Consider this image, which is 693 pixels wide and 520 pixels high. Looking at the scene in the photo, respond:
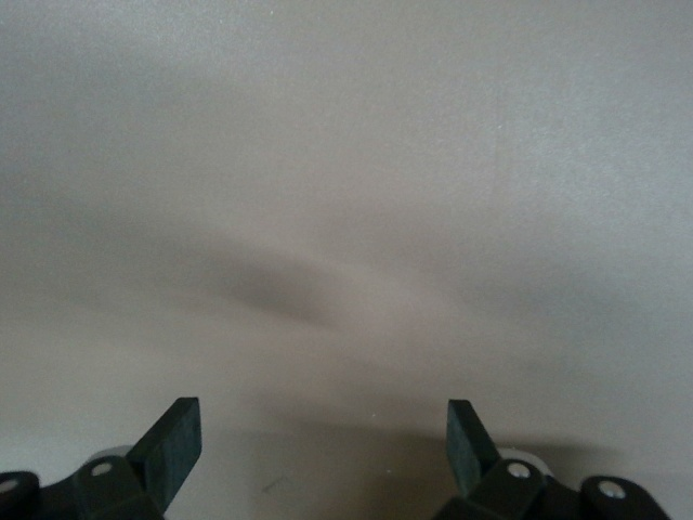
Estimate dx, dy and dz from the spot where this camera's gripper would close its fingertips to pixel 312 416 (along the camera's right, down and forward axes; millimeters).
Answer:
(-12, 30, 90)

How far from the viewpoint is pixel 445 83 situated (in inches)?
7.68

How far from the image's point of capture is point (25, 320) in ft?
0.76

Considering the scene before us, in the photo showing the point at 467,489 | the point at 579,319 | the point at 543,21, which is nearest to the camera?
the point at 467,489

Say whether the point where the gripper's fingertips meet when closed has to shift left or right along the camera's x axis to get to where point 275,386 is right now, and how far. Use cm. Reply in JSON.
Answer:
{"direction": "left", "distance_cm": 3.4}

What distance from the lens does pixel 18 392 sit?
0.814ft

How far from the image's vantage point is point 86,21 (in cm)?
18.6

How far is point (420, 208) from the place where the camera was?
214 millimetres

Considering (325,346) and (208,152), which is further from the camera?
(325,346)

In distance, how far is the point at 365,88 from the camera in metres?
0.20

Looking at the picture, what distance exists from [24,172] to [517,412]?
0.986ft

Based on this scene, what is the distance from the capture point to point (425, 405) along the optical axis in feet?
0.83

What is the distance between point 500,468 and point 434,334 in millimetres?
130

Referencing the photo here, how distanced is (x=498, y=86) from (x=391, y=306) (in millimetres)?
122

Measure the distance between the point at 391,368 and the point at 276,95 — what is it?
15.9 cm

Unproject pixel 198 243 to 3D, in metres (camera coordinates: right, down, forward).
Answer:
(-0.079, -0.011, 0.219)

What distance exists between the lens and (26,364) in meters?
0.24

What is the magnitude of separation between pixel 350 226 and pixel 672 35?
0.17 meters

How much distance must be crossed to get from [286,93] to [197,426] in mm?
148

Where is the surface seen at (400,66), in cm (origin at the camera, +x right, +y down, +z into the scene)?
(2.3, -9.1, 19.2)

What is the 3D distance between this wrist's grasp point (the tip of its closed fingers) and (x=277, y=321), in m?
0.08

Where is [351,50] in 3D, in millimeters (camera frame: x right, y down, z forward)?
(1, -98, 190)

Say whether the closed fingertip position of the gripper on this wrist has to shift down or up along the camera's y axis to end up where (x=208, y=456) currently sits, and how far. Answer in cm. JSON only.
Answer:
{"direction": "down", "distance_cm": 5.9}

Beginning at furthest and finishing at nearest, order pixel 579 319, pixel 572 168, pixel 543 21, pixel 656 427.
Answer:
1. pixel 656 427
2. pixel 579 319
3. pixel 572 168
4. pixel 543 21

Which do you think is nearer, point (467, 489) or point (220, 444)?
point (467, 489)

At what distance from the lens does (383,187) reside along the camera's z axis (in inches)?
8.29
